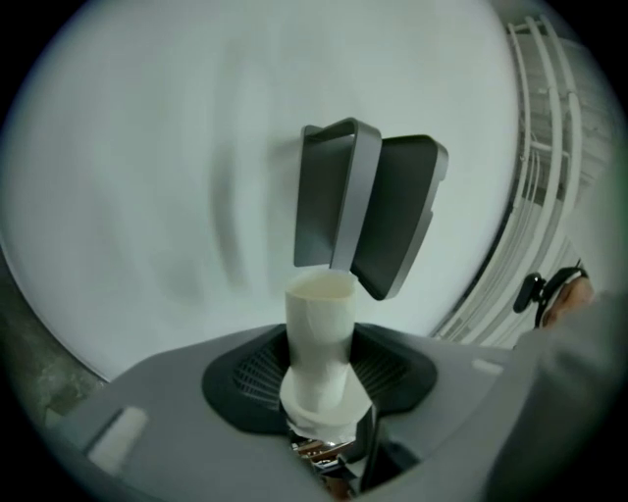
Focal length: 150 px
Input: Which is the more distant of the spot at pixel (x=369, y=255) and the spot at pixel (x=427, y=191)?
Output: The spot at pixel (x=369, y=255).
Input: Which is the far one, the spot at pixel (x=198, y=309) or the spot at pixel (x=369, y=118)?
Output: The spot at pixel (x=198, y=309).
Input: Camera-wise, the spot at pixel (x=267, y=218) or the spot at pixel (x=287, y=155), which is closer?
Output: The spot at pixel (x=287, y=155).
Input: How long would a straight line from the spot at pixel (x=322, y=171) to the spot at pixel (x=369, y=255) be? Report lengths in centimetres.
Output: 10.6 centimetres.
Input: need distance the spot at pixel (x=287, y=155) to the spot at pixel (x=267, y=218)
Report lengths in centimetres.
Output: 6.5 centimetres.
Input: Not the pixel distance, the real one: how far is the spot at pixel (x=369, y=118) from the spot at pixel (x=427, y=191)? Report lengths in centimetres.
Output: 11.0 centimetres.
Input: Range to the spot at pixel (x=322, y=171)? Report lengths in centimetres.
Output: 14.4 centimetres.
